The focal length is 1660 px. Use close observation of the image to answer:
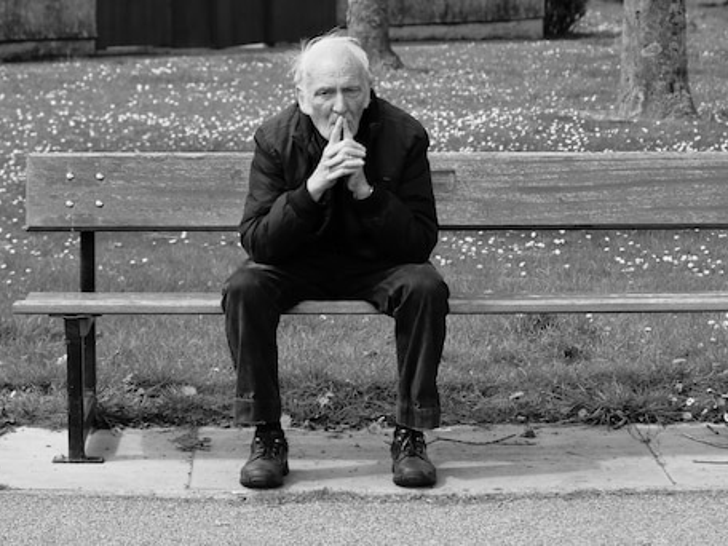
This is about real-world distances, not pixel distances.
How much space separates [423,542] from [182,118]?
11.0 meters

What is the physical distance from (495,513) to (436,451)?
76cm

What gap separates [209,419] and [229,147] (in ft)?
24.5

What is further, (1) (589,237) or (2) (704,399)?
(1) (589,237)

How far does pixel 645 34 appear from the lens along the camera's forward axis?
1423cm

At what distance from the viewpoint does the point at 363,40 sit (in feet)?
61.5

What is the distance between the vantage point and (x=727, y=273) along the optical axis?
788 centimetres

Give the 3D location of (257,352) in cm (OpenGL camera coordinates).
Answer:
(-32, -24, -495)

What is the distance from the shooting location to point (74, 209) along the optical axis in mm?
5596

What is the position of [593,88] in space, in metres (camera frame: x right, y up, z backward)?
(2.44, 1.96, -17.56)

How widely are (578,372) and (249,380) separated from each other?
1.54 m

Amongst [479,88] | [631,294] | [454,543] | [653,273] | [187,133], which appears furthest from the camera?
[479,88]

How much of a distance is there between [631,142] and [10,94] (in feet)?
23.4

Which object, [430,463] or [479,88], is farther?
[479,88]

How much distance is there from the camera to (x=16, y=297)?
7.47 meters

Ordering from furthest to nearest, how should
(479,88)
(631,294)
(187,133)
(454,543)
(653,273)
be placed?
(479,88) → (187,133) → (653,273) → (631,294) → (454,543)

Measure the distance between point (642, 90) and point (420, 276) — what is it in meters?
9.71

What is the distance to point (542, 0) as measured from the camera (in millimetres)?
27023

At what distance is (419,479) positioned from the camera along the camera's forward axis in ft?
15.9

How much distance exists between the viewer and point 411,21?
86.7 ft

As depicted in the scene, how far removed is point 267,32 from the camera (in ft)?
84.2

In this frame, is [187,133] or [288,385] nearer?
[288,385]

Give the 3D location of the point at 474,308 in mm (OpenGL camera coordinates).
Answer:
(339, -110, -5055)
